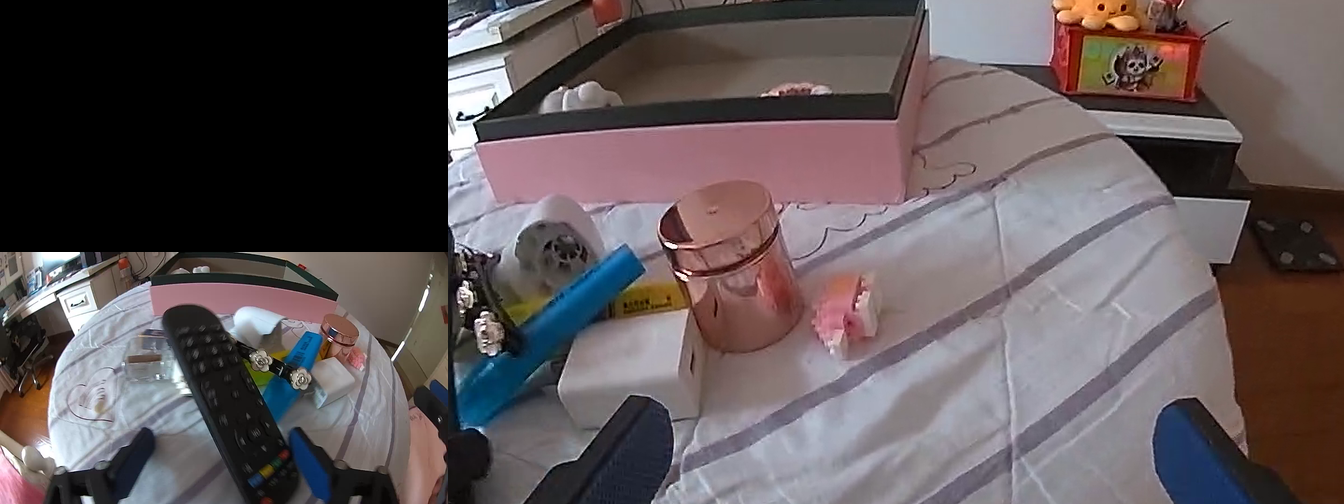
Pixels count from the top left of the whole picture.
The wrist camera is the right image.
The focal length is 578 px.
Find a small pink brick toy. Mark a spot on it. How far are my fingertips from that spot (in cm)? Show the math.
Where the fingertips would meet: at (913, 399), depth ≈ 12.9 cm
Small pink brick toy: at (845, 316), depth ≈ 20.5 cm
Ahead = object depth - fingertip depth = 20.5 - 12.9 = 7.6 cm
Right of the fingertips ≈ -2.3 cm
Down from the fingertips ≈ -0.9 cm
Straight-line distance = sqrt(ahead^2 + right^2 + down^2) = sqrt(7.6^2 + (-2.3)^2 + (-0.9)^2) = 8.0 cm
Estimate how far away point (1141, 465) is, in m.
0.160
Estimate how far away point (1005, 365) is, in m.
0.198
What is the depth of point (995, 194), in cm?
29.4
